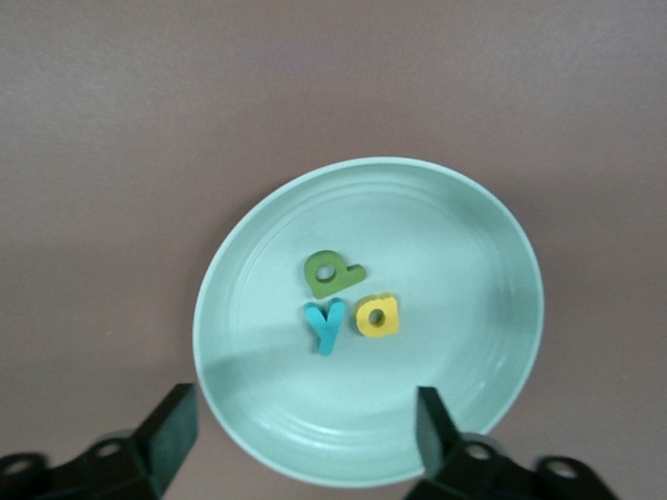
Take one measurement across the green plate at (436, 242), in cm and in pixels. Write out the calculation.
Physical size ≈ 19.6 cm
Edges: (216, 415), (518, 224)
Size in pixels = √((518 − 216)² + (415 − 224)²) = 357 px
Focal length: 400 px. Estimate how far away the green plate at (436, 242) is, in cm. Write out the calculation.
Depth = focal length × physical size ÷ size in pixels = 400 × 19.6 ÷ 357 = 22.0 cm
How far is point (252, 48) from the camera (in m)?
0.20
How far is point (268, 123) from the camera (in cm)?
21.5
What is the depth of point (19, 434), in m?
0.24
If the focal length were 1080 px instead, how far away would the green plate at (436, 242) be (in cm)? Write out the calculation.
Depth = focal length × physical size ÷ size in pixels = 1080 × 19.6 ÷ 357 = 59.3 cm
